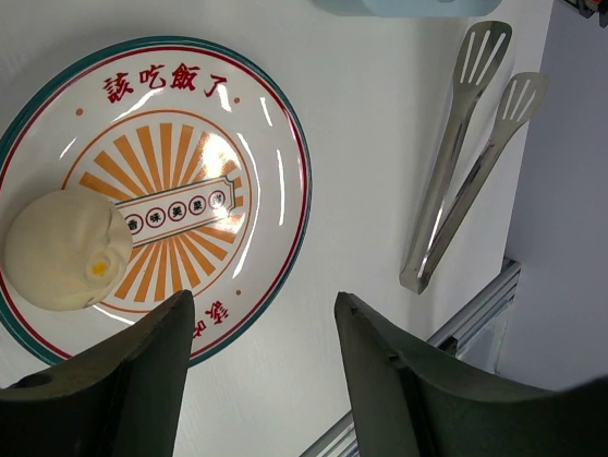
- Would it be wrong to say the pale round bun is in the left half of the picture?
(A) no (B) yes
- (A) no
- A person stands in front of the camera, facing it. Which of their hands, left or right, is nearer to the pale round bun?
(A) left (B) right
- (B) right
